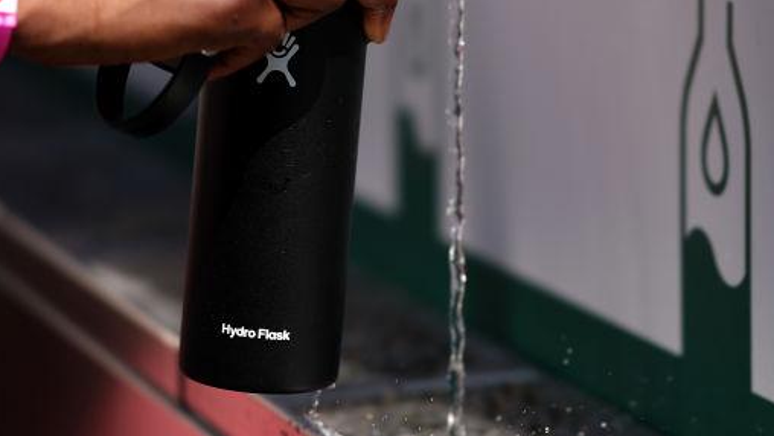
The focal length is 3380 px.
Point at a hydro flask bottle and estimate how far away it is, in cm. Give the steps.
Pixel: (270, 209)
Endpoints: (255, 391), (288, 34)
Size in pixels = sqrt((288 - 255)**2 + (391 - 34)**2) = 359 px
Actual size ~ 16.4 cm
Distance = focal length * actual size / size in pixels = 3380 * 16.4 / 359 = 154.4 cm
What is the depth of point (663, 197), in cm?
163.8
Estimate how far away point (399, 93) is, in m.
1.92
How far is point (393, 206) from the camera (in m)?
1.94
